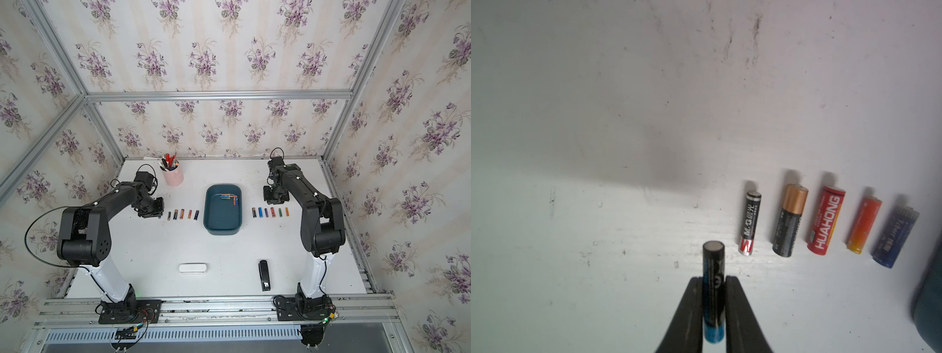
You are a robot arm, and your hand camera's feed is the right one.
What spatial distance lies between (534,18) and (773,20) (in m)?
0.13

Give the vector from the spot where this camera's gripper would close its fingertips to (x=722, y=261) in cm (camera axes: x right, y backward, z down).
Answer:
(0.2, 1.6, -1.8)

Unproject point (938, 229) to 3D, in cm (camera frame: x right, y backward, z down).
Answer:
(20.5, -16.4, 4.4)

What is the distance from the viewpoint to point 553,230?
130mm

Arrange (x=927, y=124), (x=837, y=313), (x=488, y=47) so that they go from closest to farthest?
1. (x=488, y=47)
2. (x=927, y=124)
3. (x=837, y=313)

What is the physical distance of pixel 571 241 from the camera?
13.2 centimetres

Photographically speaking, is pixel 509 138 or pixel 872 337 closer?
pixel 509 138

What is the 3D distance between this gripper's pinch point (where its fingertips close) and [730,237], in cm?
5.0

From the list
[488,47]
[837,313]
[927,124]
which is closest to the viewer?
[488,47]

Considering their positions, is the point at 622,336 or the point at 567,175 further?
the point at 622,336

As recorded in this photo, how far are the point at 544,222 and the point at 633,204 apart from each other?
0.175 feet

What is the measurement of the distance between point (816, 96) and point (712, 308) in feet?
0.42

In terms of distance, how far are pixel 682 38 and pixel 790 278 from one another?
17.7 centimetres

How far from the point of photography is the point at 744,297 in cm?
7.9

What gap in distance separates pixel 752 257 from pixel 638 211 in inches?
3.52

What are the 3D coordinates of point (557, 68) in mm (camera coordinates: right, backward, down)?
(-78, -109, -54)

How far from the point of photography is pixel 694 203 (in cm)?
13.4

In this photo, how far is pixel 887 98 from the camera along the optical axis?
0.13 metres

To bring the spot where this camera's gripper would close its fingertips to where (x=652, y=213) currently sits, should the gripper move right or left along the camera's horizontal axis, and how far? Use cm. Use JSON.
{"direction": "left", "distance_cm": 4.0}

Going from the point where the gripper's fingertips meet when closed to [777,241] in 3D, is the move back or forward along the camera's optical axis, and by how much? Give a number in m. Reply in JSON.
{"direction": "forward", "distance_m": 0.043}

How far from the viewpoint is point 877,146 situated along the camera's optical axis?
0.453 ft

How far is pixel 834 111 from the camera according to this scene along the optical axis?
12.9 centimetres

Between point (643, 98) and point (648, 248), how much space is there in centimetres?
9.1

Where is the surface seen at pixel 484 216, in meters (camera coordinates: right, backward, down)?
(-0.131, -0.123, 0.022)

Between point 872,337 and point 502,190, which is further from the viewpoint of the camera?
point 872,337

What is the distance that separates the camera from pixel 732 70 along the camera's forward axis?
11.7 cm

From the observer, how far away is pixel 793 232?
0.435 ft
